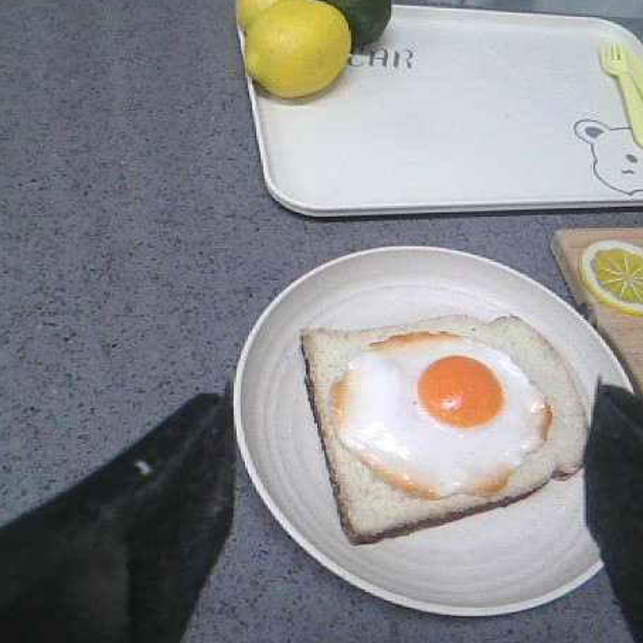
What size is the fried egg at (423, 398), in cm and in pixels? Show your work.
Real size ≈ 8.9 cm
Edges: (367, 350), (510, 473)
Size in the image = sqrt((510 - 367)^2 + (473 - 350)^2) = 189 px
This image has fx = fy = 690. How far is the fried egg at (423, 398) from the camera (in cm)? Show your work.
Distance from the camera = focal length * real size / size in the image = 690 * 8.9 / 189 = 32.5 cm
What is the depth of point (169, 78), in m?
0.506
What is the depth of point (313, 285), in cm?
37.1
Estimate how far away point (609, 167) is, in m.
0.535
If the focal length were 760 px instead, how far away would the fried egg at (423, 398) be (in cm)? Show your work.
Distance from the camera = focal length * real size / size in the image = 760 * 8.9 / 189 = 35.8 cm
